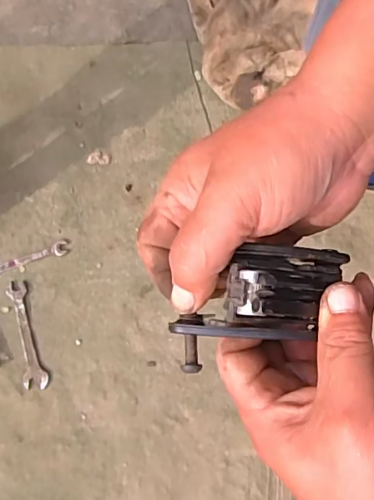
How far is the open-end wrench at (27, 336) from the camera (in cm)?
66.8
